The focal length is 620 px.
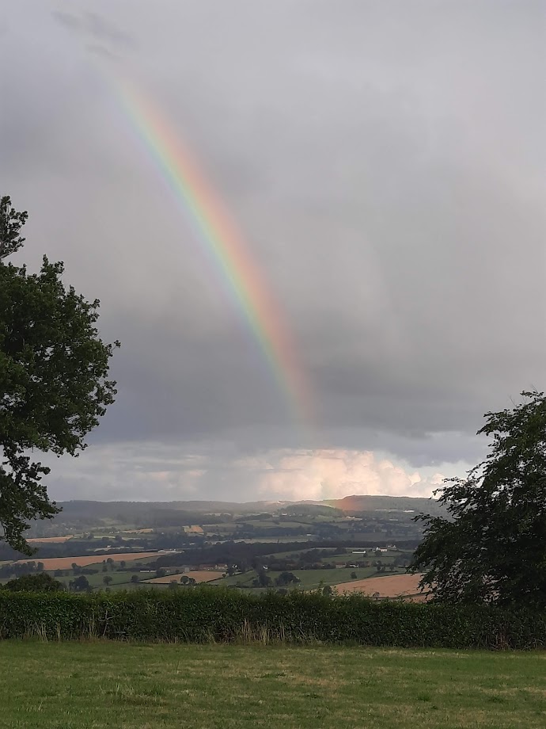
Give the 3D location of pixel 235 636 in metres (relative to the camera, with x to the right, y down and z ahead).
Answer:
(-1.42, 10.27, 23.55)

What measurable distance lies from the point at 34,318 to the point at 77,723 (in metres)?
21.0

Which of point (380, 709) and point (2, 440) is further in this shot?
point (2, 440)

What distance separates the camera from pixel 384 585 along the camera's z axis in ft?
138

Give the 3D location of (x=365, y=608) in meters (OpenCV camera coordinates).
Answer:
(3.65, 9.58, 24.45)

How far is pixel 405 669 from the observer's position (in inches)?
714

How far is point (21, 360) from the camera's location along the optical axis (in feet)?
88.7

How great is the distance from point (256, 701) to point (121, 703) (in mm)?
2638

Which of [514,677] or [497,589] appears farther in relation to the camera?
[497,589]

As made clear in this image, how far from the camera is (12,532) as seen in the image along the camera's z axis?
29078 mm

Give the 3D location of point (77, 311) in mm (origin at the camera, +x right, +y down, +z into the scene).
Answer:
(-9137, -2465, 29203)

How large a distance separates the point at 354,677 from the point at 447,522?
56.5 ft

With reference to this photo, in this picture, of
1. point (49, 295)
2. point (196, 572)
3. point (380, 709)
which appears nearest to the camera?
point (380, 709)

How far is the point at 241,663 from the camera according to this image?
18250 millimetres

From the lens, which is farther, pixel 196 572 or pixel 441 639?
pixel 196 572

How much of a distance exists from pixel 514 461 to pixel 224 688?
2073 centimetres

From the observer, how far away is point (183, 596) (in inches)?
929

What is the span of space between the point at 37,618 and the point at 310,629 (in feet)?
33.1

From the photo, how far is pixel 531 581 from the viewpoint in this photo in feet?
92.7

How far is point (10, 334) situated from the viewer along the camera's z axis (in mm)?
27844

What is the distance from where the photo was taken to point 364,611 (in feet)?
80.1

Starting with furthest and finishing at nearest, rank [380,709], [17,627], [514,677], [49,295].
1. [49,295]
2. [17,627]
3. [514,677]
4. [380,709]

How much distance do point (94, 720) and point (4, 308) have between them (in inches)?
817
